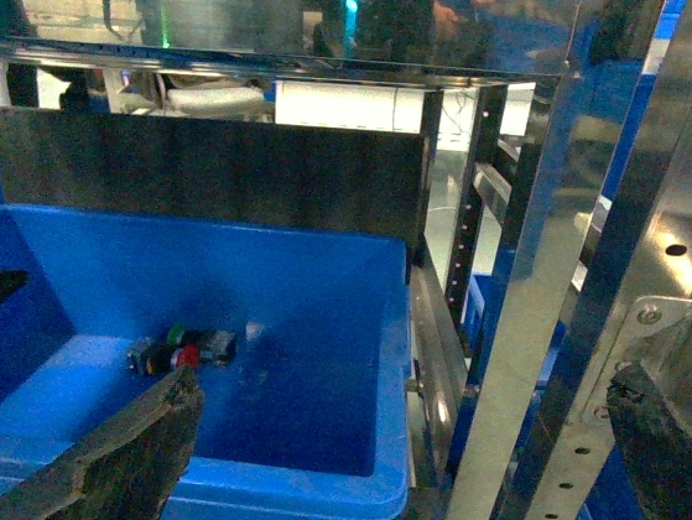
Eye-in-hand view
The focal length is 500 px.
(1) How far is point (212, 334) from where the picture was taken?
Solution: Approx. 58.9 cm
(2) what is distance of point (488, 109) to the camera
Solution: Approx. 87.4 cm
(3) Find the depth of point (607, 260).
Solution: Approx. 33.1 cm
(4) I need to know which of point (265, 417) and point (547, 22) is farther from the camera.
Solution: Point (265, 417)
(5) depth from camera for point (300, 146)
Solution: Approx. 52.4 cm
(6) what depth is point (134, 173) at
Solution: Approx. 55.9 cm
